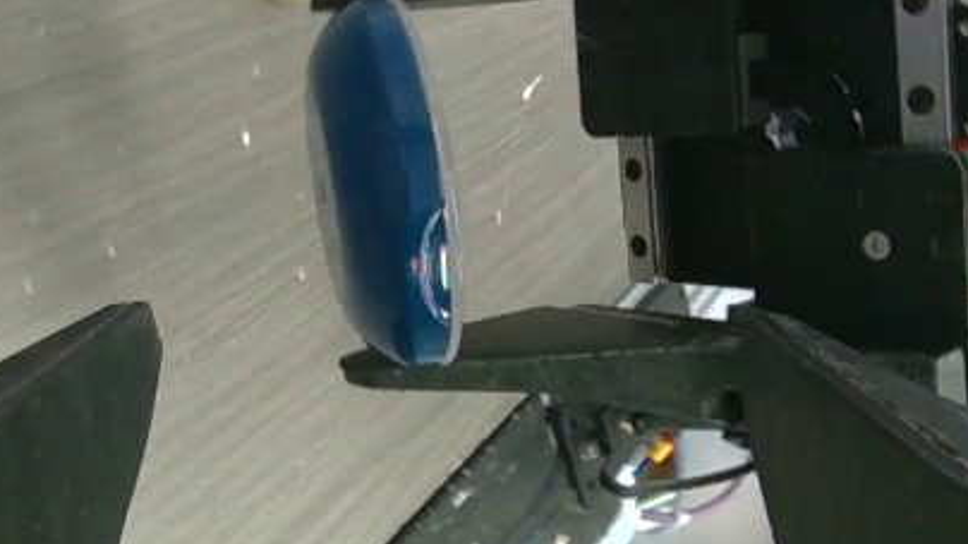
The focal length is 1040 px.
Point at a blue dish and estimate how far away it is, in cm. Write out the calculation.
Position in the image: (374, 116)
Edges: (354, 4), (409, 362)
Size in pixels = sqrt((409 - 354)^2 + (362 - 4)^2) = 362 px
Physical size: about 6.6 cm
Distance from the camera = focal length * physical size / size in pixels = 1040 * 6.6 / 362 = 19.0 cm
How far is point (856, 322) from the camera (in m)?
0.22
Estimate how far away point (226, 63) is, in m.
0.42
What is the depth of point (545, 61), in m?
0.63
